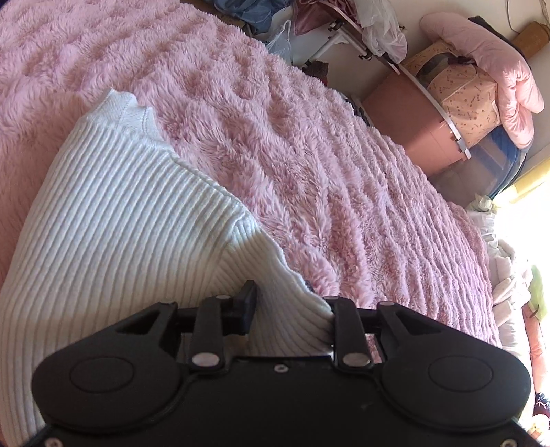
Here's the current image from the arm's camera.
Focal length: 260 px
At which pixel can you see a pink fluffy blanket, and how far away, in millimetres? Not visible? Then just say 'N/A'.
(309, 144), 352 millimetres
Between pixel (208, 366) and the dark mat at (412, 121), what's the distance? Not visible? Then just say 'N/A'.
N/A
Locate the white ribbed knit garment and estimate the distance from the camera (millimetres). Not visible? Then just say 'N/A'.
(113, 220), 120 millimetres
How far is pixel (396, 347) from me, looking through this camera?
approximately 65 millimetres
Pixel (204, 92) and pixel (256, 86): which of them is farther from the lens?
pixel (256, 86)
